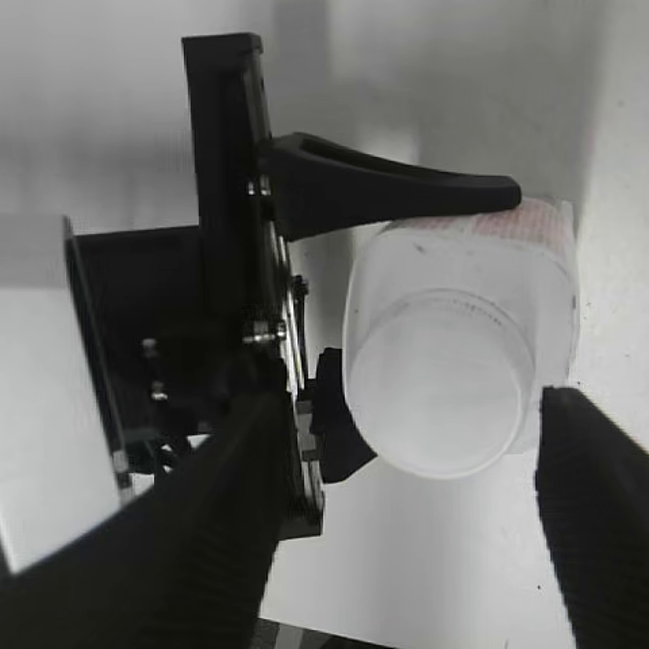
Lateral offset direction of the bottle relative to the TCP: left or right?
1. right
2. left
1
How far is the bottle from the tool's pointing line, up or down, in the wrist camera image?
up by 15 mm
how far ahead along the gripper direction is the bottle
18 mm
